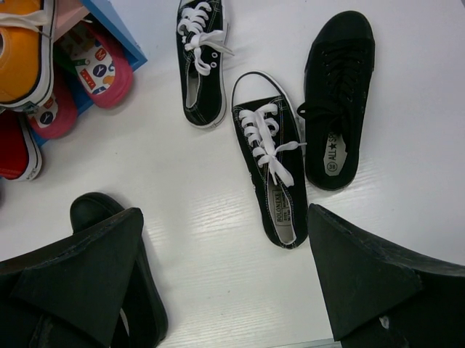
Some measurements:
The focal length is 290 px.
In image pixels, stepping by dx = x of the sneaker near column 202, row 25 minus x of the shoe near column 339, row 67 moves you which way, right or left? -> left
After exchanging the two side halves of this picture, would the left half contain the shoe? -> yes
